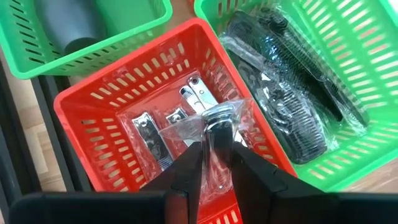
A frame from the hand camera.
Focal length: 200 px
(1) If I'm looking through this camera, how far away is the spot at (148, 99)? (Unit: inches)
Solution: 7.1 inches
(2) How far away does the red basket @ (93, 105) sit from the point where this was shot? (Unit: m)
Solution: 0.154 metres
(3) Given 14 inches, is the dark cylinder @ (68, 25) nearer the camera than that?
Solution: Yes
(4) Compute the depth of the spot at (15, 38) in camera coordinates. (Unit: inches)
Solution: 5.5 inches
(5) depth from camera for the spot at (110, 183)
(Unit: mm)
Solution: 136 millimetres
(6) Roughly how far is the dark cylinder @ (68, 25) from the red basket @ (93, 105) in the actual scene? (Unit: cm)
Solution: 6.2 centimetres
